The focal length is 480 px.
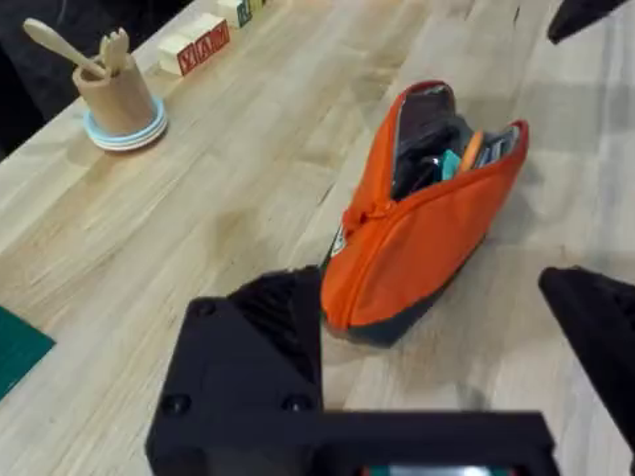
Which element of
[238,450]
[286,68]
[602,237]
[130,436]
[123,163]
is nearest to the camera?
[238,450]

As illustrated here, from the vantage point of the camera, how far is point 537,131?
1.632 feet

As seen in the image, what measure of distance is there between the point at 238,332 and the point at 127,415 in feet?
0.831

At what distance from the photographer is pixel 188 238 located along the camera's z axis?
0.420m

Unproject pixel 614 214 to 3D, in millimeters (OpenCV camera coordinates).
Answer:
(266, -21, 427)

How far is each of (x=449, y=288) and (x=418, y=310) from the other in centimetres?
3.5

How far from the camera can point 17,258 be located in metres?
0.412

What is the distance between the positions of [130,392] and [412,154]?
298mm

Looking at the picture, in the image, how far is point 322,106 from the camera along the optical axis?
52.8 centimetres

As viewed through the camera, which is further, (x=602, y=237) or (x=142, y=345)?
(x=602, y=237)

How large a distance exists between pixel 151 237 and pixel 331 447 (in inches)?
14.39

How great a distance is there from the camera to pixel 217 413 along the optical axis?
101 millimetres

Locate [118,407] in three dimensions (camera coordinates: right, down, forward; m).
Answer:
(-0.137, 0.117, 0.332)

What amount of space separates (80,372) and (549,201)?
1.363ft

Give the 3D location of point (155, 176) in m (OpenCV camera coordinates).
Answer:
(-0.156, -0.059, 0.468)

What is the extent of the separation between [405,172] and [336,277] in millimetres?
139

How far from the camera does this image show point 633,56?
57.5 cm

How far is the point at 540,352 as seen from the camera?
35.0 centimetres

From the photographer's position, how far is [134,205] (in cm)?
44.6

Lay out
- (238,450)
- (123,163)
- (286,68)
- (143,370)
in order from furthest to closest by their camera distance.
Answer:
(286,68), (123,163), (143,370), (238,450)

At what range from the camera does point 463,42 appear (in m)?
0.599

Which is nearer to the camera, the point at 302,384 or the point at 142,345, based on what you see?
the point at 302,384
